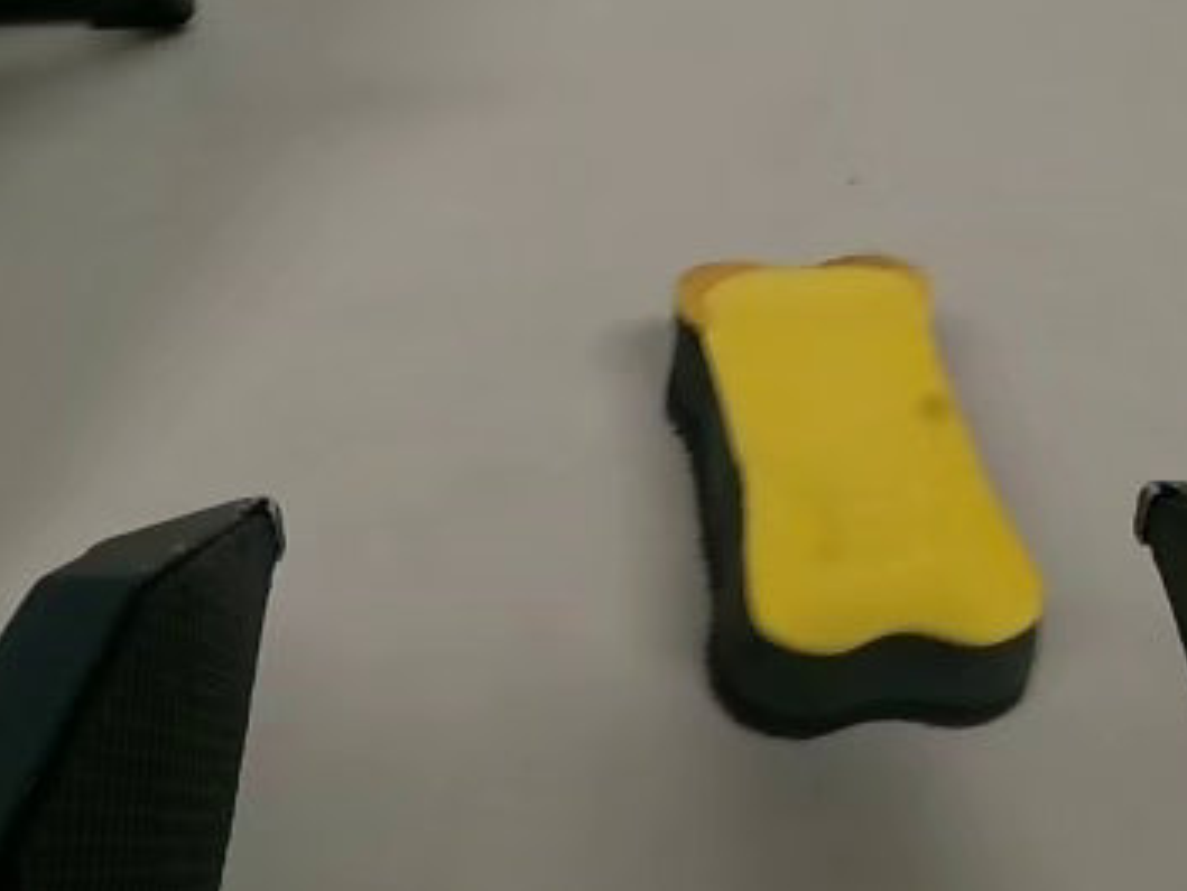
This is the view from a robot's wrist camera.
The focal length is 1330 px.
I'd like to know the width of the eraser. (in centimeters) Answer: 3.6
